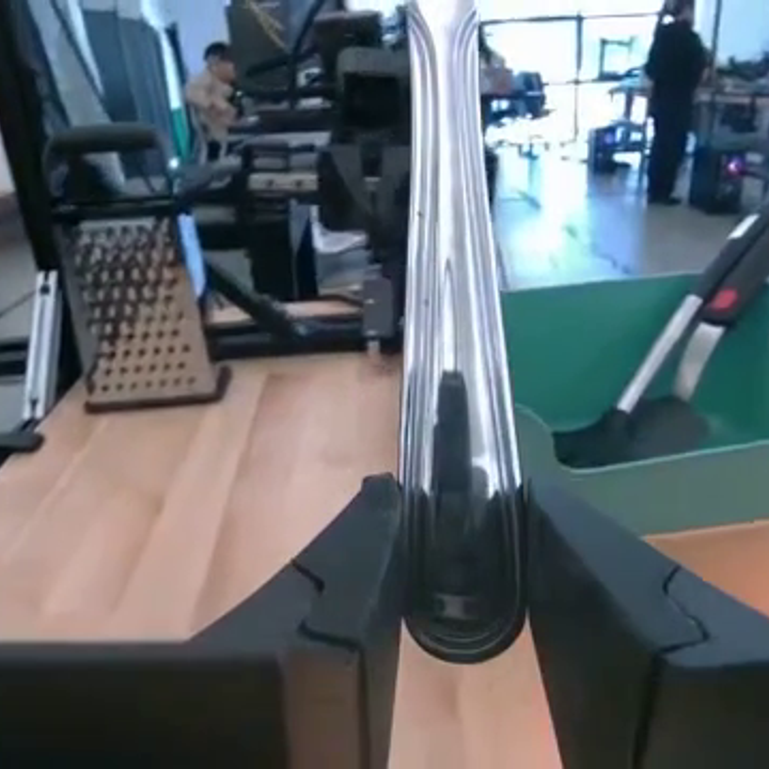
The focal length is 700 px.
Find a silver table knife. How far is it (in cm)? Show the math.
Position in the image: (451, 257)
Opposite edges: (404, 332), (504, 331)
Apparent size = √((504 − 404)² + (332 − 331)²) = 100 px
Physical size ≈ 1.6 cm
Depth = focal length × physical size ÷ apparent size = 700 × 1.6 ÷ 100 = 11.2 cm
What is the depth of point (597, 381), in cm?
53.4
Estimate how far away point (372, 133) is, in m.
0.50
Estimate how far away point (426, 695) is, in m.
0.33
